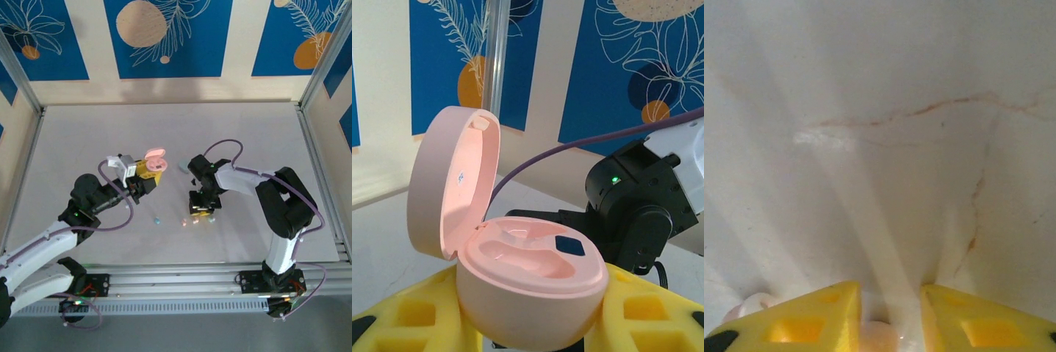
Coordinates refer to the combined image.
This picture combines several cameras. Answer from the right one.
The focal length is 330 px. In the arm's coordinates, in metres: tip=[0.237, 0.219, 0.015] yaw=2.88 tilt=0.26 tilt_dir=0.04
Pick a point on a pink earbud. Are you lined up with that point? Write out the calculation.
Pink earbud: at (878, 347)
Where the gripper would land: (893, 296)
Error right in the picture: about -0.002 m
Error up in the picture: about -0.012 m
Picture right, in the arm's axes = (cos(yaw), sin(yaw)) = (cos(2.88), sin(2.88)) = (-0.966, 0.259)
Picture up, in the arm's axes = (-sin(yaw), cos(yaw)) = (-0.259, -0.966)
Move = error right * picture right + error up * picture up = -0.002 * (-0.966, 0.259) + (-0.012) * (-0.259, -0.966) = (0.005, 0.011) m
Target = tip + move = (0.237, 0.219) + (0.005, 0.011) = (0.242, 0.230) m
Length of the move = sqrt(0.005^2 + 0.011^2) = 0.012 m
Lined up (within 0.02 m)? 0.012 < 0.02, so yes
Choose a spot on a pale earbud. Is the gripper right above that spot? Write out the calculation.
Pale earbud: at (757, 301)
Where the gripper would land: (893, 296)
Error right in the picture: about -0.046 m
Error up in the picture: about -0.013 m
Picture right, in the arm's axes = (cos(yaw), sin(yaw)) = (cos(2.88), sin(2.88)) = (-0.966, 0.259)
Picture up, in the arm's axes = (-sin(yaw), cos(yaw)) = (-0.259, -0.966)
Move = error right * picture right + error up * picture up = -0.046 * (-0.966, 0.259) + (-0.013) * (-0.259, -0.966) = (0.048, 0.001) m
Target = tip + move = (0.237, 0.219) + (0.048, 0.001) = (0.285, 0.220) m
Length of the move = sqrt(0.048^2 + 0.001^2) = 0.048 m
Lined up (within 0.02 m)? 0.048 >= 0.02, so no
